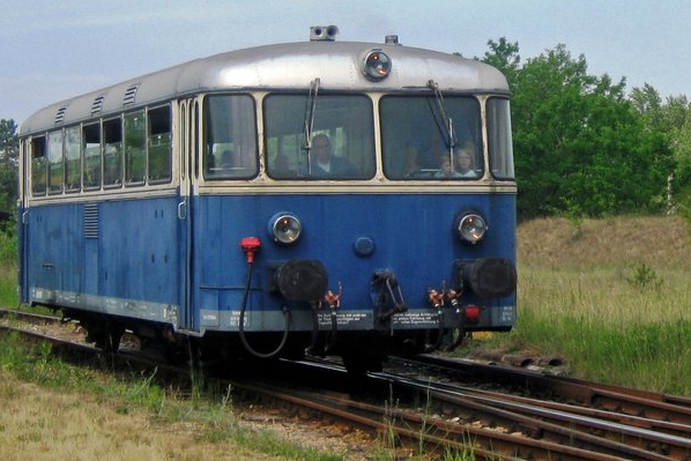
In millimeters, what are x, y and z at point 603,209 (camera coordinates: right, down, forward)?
(11528, -921, 62582)

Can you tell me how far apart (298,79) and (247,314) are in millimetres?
2061

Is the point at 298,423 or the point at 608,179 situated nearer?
the point at 298,423

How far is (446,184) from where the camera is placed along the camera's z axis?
12362 millimetres

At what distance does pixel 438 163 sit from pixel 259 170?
1644mm

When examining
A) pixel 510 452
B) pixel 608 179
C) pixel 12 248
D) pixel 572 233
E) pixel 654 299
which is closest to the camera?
pixel 510 452

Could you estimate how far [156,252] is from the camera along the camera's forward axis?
43.3ft

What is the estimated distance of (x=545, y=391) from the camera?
1303 cm

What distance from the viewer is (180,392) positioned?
13.8 meters

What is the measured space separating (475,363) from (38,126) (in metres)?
6.14

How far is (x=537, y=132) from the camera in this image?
65547mm

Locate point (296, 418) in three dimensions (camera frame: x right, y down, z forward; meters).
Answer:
(-0.42, 1.62, 12.31)

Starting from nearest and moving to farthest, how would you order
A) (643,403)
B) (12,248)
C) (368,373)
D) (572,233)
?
(643,403)
(368,373)
(12,248)
(572,233)

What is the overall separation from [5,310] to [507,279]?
14.7 meters

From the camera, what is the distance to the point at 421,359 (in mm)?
16440

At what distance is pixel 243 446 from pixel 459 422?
2.08m

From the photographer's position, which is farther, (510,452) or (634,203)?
(634,203)

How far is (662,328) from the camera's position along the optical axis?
15.6 m

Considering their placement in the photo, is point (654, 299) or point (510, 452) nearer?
point (510, 452)

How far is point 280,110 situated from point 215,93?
57 centimetres

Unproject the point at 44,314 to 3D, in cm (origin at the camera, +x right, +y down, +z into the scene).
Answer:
(-509, 142, 2430)

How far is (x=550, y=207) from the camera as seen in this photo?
64.4 metres

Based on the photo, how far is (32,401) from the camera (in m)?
12.7
